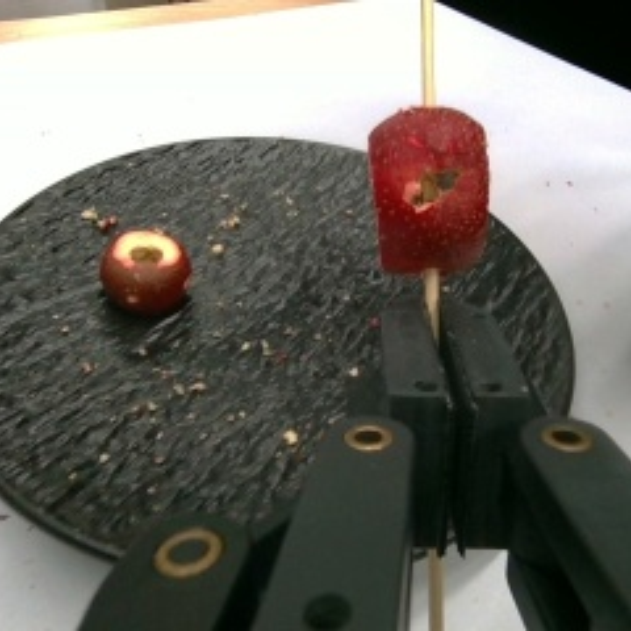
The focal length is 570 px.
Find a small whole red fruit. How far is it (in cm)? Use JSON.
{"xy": [145, 264], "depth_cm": 19.2}
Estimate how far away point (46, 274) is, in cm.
19.6
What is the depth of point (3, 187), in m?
0.253
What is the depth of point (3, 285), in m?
0.186
